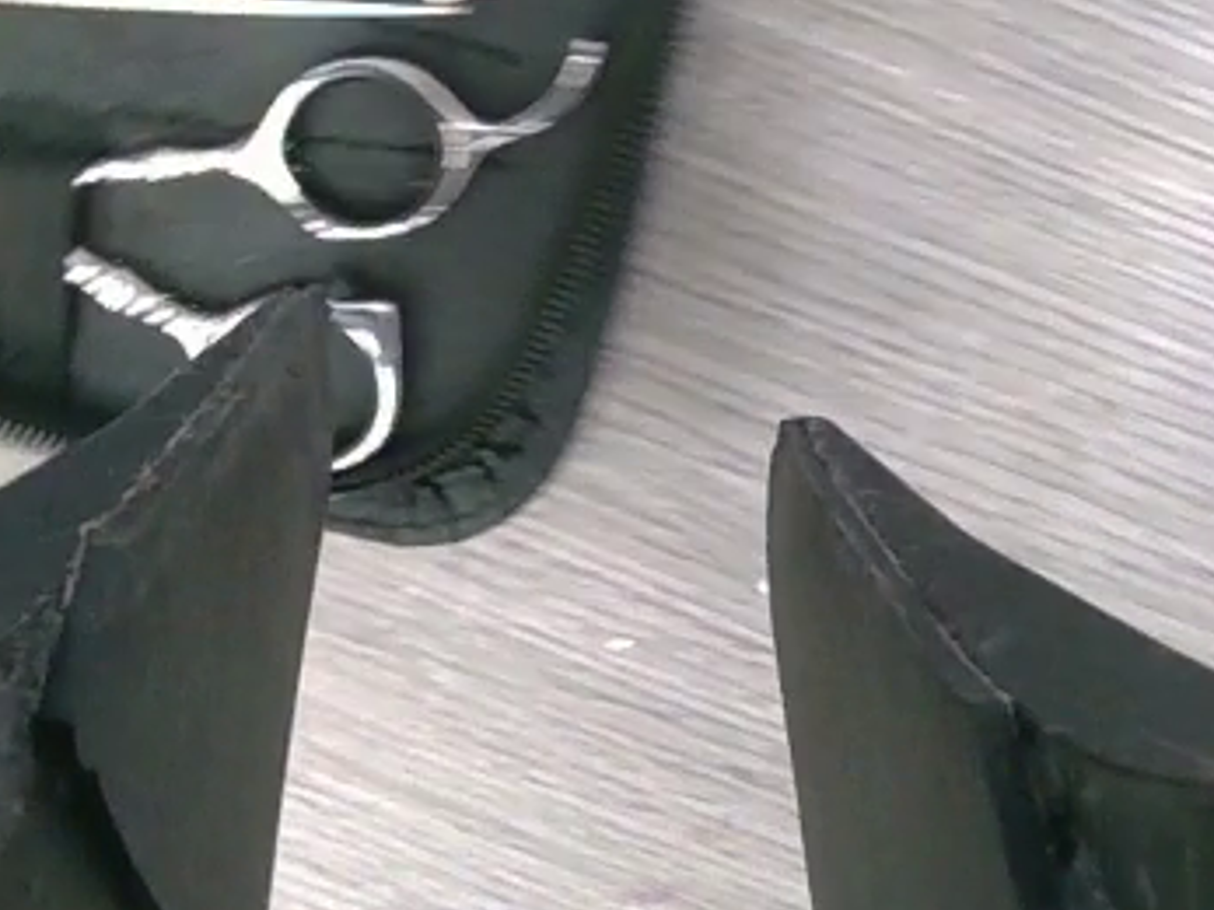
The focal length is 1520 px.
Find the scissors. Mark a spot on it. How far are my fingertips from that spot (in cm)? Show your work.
Where the fingertips would meet: pixel (533, 446), depth ≈ 14.9 cm
Scissors: pixel (467, 138), depth ≈ 20.8 cm
Forward = object depth − fingertip depth = 20.8 − 14.9 = 5.9 cm
Right of the fingertips ≈ -1.0 cm
Down from the fingertips ≈ -3.6 cm
Total distance = √(forward² + right² + down²) = √(5.9² + (-1.0)² + (-3.6)²) = 7.0 cm
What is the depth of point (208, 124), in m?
0.211
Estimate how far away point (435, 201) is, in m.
0.211
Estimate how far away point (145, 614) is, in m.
0.092
